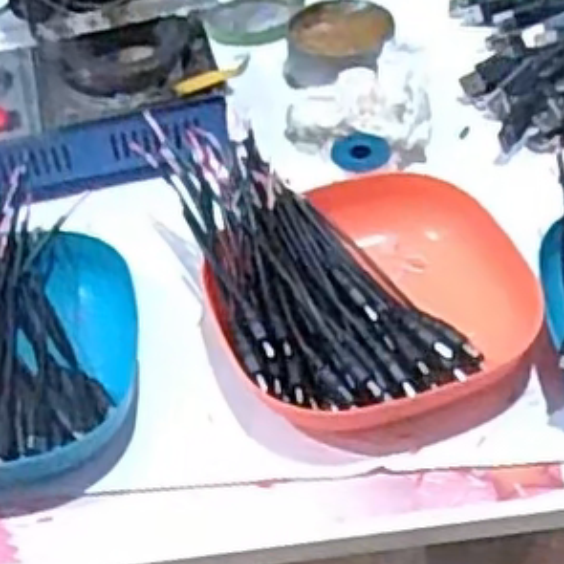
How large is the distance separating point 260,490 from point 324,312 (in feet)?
0.266

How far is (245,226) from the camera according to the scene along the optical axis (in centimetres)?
51.0

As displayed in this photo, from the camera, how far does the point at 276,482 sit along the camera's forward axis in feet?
1.501

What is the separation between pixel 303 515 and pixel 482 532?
0.072 metres

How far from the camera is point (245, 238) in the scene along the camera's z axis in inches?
19.90

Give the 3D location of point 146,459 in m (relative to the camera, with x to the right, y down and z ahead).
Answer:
(-0.058, 0.076, 0.472)

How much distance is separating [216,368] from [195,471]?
5.7 centimetres

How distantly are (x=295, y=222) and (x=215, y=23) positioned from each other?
254 millimetres

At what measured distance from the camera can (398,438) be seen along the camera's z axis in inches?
18.08

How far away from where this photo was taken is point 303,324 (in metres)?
0.474

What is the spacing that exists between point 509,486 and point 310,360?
9.6 centimetres

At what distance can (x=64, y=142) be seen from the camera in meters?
0.574

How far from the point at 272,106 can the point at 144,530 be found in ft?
0.960

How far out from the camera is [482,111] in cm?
61.9

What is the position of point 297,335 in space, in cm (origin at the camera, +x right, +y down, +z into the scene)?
(0.6, 2.3, 47.0)

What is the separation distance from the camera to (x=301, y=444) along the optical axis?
468mm

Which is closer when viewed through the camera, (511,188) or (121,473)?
(121,473)

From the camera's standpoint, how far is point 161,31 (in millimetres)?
604

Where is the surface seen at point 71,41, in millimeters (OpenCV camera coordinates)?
(-111, -127, 599)

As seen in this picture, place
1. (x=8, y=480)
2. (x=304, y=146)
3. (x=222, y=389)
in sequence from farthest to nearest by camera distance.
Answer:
(x=304, y=146) → (x=222, y=389) → (x=8, y=480)

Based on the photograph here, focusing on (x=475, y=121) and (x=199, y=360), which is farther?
(x=475, y=121)

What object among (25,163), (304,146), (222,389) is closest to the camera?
(222,389)

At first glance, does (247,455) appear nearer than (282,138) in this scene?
Yes
